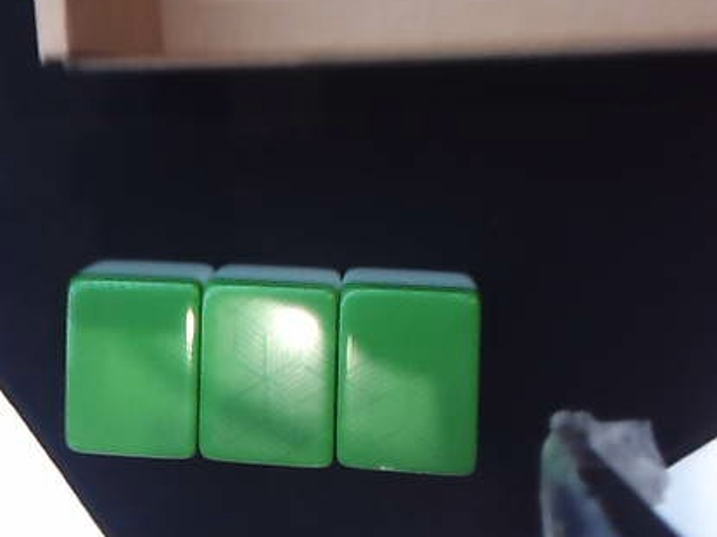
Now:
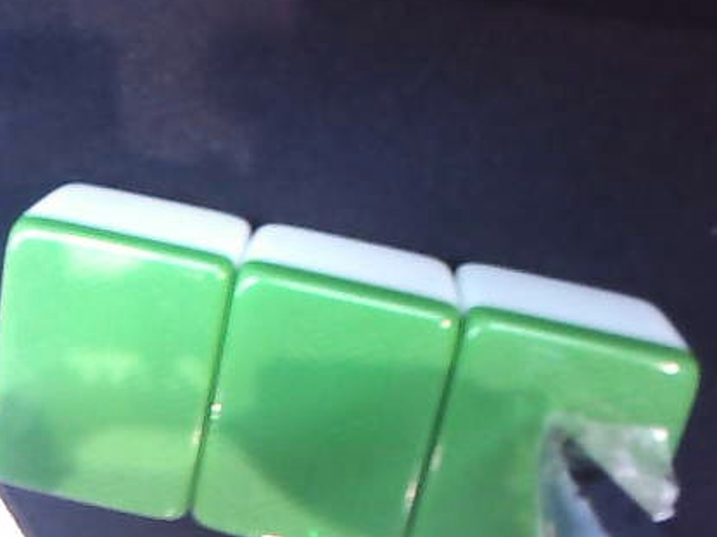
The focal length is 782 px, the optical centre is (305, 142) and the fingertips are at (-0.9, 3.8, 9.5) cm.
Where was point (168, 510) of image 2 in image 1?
[185, 451]
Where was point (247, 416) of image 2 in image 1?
[222, 377]
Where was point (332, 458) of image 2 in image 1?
[278, 394]
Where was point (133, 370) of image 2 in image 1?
[149, 358]
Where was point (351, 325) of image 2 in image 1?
[274, 306]
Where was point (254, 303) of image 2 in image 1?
[215, 303]
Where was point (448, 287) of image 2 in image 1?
[332, 278]
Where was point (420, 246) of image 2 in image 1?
[320, 263]
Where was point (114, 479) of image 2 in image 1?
[149, 436]
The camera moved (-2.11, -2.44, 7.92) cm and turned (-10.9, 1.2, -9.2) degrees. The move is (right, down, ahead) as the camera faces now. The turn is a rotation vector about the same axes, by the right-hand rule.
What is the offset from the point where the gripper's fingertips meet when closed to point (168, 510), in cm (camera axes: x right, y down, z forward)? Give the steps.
Match in image 1: (185, 451)
Lens distortion: small
Corrected for the turn = (185, 451) rotated by (10.9, -1.2, 9.2) degrees = (141, 268)
Parallax in y = 268 − 510 = -242 px
Pixels from centre = 268 − 142 = 126 px
Depth = (focal length × move down − pixels from centre × move ahead) / parallax = (782 × (-2.44) − 126 × 7.92) / (-242) = (-1908.08 − 997.92) / (-242) = -2906 / (-242) = 12.0 cm
Right of the camera = (x − centre x) × depth / focal length = (168 − 305) × 12.0 / 782 = -2.1 cm
Down from the camera = (y − centre y) × depth / focal length = (510 − 142) × 12.0 / 782 = 5.6 cm
Offset = (right, down, depth) − fingertips = (-2.1, 5.6, 12.0) − (-0.9, 3.8, 9.5) = (-1.2, 1.8, 2.5) cm
Would the fingertips close on that exact spot? no
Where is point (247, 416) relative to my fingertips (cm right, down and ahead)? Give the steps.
Match in image 1: (222, 377)
Lens distortion: small
Corrected for the turn = (222, 377) rotated by (10.9, -1.2, 9.2) degrees = (185, 206)
Parallax in y = 206 − 416 = -210 px
Pixels from centre = 206 − 142 = 64 px
Depth = (focal length × move down − pixels from centre × move ahead) / parallax = (782 × (-2.44) − 64 × 7.92) / (-210) = (-1908.08 − 506.88) / (-210) = -2414.96 / (-210) = 11.5 cm
Right of the camera = (x − centre x) × depth / focal length = (247 − 305) × 11.5 / 782 = -0.9 cm
Down from the camera = (y − centre y) × depth / focal length = (416 − 142) × 11.5 / 782 = 4.0 cm
Offset = (right, down, depth) − fingertips = (-0.9, 4.0, 11.5) − (-0.9, 3.8, 9.5) = (0.0, 0.2, 2.0) cm
Would the fingertips close on that exact spot? no
